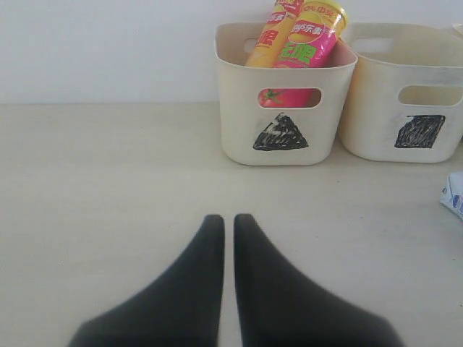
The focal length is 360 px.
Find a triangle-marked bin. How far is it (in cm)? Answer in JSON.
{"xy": [259, 135], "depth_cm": 45.9}
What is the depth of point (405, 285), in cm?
33.4
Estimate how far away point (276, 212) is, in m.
0.416
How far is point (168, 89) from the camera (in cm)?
66.8
